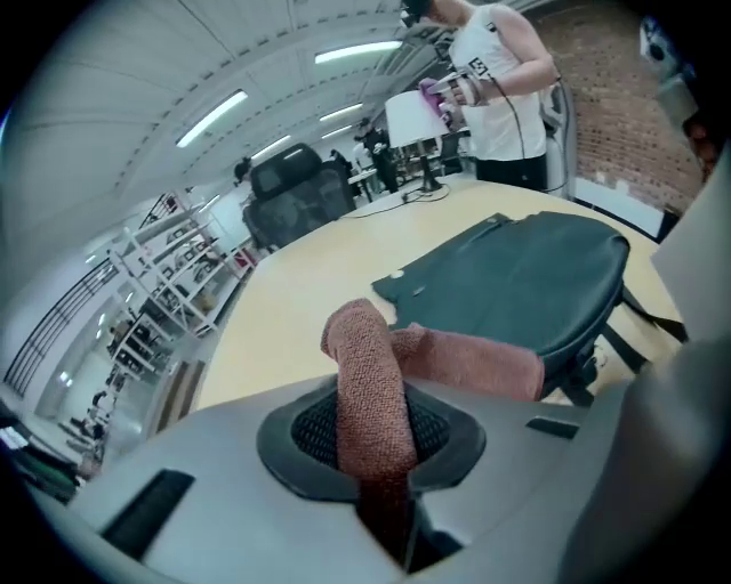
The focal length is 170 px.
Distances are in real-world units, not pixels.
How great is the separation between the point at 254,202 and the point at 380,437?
3.106 ft

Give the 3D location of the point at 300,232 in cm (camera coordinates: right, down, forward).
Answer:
(-31.7, -28.3, 80.4)

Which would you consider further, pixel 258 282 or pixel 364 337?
pixel 258 282

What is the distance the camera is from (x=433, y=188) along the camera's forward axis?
596 millimetres

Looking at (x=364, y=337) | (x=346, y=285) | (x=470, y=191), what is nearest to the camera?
(x=364, y=337)

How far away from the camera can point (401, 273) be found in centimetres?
28.2

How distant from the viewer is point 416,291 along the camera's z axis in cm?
23.5

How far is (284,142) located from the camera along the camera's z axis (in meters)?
3.832

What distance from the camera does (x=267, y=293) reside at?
0.463 metres

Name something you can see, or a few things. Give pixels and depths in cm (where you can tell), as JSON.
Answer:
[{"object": "backpack", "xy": [524, 274], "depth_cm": 17.1}, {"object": "cloth", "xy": [369, 388]}]

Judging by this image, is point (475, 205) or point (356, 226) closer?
point (475, 205)

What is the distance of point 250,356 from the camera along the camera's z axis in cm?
28.8

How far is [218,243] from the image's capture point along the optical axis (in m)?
3.067

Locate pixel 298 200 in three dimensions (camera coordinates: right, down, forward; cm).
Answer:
(-31.9, -42.9, 74.7)

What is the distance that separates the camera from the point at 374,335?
0.097m

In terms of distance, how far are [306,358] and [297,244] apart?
0.601 metres

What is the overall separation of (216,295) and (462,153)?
4.905m

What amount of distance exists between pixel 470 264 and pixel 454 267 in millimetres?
24
